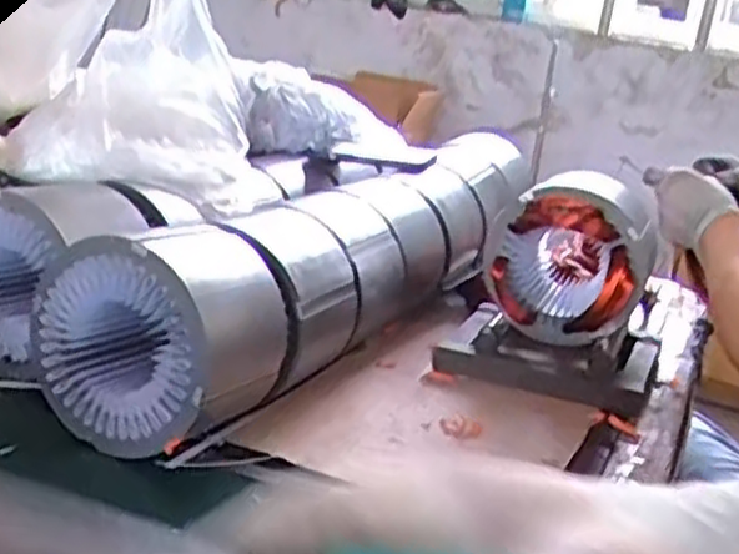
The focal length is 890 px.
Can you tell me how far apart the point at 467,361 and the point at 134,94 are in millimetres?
448

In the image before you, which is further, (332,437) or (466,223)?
(466,223)

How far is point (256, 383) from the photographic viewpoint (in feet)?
2.339

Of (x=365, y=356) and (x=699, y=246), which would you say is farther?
(x=699, y=246)

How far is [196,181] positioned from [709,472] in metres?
0.743

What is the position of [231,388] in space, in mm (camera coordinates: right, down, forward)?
(-110, 89, 712)

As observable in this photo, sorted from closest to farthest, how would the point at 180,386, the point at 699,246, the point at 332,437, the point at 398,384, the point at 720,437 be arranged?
the point at 180,386 < the point at 332,437 < the point at 398,384 < the point at 699,246 < the point at 720,437

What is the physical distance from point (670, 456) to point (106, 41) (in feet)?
2.307

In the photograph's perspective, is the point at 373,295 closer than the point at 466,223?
Yes

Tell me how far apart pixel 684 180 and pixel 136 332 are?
74.8 centimetres

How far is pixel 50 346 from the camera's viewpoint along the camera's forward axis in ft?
2.162

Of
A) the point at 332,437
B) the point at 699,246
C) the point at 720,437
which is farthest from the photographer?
the point at 720,437

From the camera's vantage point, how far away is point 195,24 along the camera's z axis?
100.1 cm

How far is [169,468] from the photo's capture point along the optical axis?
0.637 m

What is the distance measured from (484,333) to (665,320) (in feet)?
1.255

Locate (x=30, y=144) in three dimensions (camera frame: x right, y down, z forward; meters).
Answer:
(-0.327, -0.128, 0.869)

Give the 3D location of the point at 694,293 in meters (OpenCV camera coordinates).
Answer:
(0.444, 0.023, 1.208)

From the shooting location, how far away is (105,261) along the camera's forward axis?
2.056ft

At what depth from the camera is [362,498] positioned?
228mm

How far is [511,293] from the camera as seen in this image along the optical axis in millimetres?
913

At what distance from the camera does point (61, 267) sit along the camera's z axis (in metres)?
0.645

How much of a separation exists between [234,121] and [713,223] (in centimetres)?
55.7

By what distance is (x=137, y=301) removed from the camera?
0.617m
